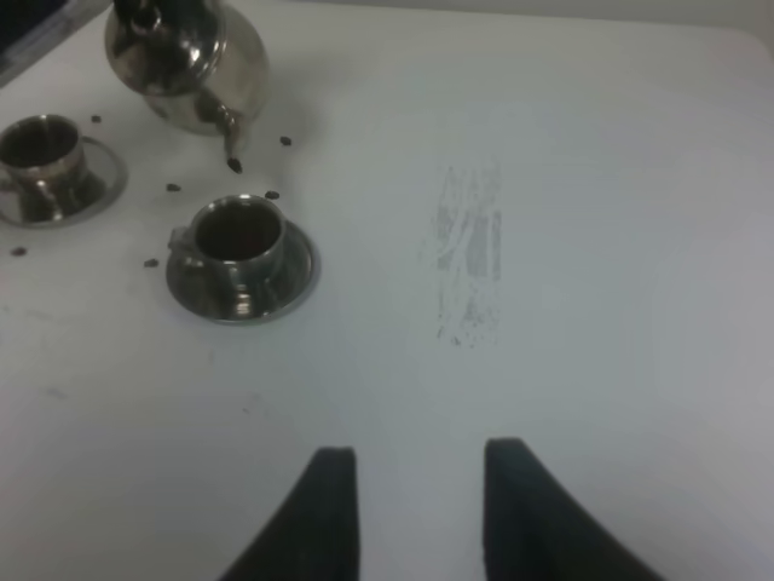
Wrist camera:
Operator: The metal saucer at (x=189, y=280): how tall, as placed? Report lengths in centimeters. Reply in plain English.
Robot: Its top is 1.6 cm up.
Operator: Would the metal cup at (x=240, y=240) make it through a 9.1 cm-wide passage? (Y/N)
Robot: Y.
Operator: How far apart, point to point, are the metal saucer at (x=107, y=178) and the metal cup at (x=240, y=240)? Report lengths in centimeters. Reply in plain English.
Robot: About 13.8 cm apart.
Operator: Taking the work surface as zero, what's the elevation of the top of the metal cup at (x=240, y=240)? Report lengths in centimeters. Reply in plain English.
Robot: Its top is 4.3 cm up.
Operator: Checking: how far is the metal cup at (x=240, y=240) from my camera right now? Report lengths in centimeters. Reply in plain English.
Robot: The metal cup at (x=240, y=240) sits about 46.7 cm away.
